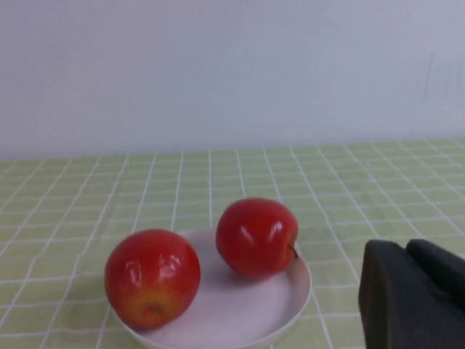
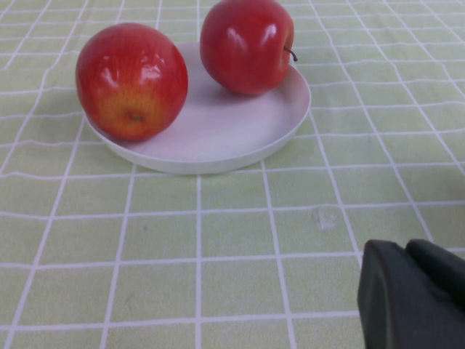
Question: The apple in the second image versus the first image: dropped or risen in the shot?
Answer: risen

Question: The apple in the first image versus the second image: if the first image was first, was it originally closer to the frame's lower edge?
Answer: yes

